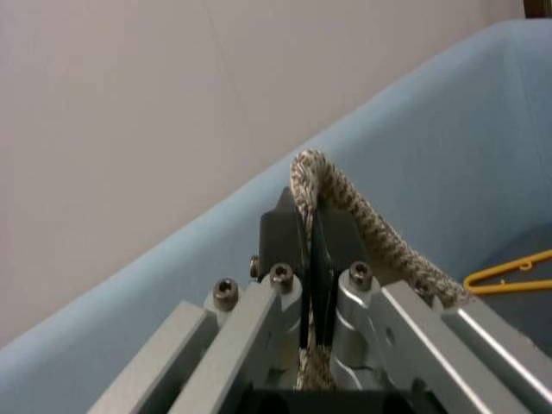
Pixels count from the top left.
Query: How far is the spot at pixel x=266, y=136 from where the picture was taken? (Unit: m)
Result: The depth is 0.624 meters.
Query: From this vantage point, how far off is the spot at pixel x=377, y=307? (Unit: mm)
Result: 81 millimeters or so.
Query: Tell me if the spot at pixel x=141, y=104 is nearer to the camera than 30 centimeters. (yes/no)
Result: no
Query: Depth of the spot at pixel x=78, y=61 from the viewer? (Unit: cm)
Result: 52.6 centimeters, roughly.
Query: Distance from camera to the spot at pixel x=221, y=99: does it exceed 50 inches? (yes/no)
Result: no
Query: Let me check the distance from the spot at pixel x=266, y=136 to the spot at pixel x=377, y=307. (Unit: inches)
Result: Around 22.2 inches, point to point.
